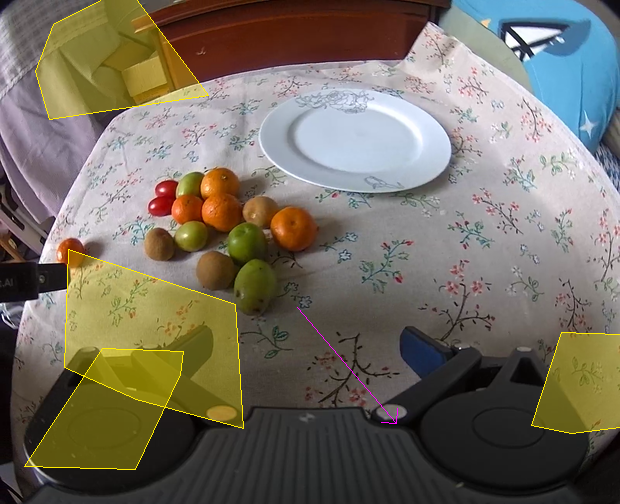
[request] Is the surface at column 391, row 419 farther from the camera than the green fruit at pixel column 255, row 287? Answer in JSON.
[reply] {"estimate": false}
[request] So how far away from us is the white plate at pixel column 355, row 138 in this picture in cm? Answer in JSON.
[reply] {"estimate_cm": 28.7}
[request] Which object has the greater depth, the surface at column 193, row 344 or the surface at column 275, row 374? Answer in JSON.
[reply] {"estimate": "surface at column 275, row 374"}
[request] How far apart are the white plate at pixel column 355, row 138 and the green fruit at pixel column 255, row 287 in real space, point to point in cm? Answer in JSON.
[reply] {"estimate_cm": 20.2}
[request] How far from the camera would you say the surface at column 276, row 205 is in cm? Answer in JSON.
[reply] {"estimate_cm": 22.1}
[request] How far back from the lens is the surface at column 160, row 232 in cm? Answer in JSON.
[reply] {"estimate_cm": 21.1}
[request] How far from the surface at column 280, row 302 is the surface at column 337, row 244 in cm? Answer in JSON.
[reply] {"estimate_cm": 6.2}
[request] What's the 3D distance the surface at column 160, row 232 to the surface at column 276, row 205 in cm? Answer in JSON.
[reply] {"estimate_cm": 9.7}
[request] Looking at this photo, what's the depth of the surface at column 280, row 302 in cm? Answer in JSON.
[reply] {"estimate_cm": 19.4}
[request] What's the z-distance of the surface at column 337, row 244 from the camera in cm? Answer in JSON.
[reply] {"estimate_cm": 21.8}
